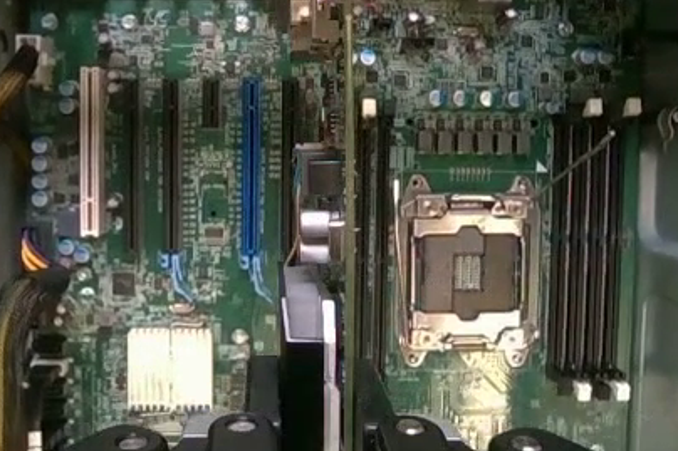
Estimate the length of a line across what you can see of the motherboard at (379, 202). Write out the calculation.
Physical span ≈ 31.7 cm
Opposite edges: (29, 196), (635, 208)
Apparent span = √((635 − 29)² + (208 − 196)²) = 606 px
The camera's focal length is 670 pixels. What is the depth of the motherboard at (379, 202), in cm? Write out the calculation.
Distance from the camera = focal length × physical span / apparent span = 670 × 31.7 / 606 = 35.0 cm
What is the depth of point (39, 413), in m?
0.313
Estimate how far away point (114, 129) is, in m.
0.342
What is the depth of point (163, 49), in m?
0.343
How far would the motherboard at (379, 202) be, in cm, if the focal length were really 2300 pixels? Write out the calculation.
Distance from the camera = focal length × physical span / apparent span = 2300 × 31.7 / 606 = 120.3 cm
